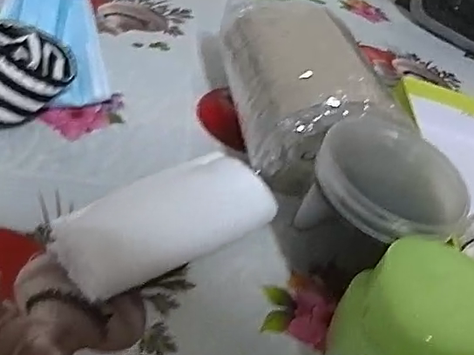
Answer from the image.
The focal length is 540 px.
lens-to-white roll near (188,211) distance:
233 mm
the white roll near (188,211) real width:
43 mm
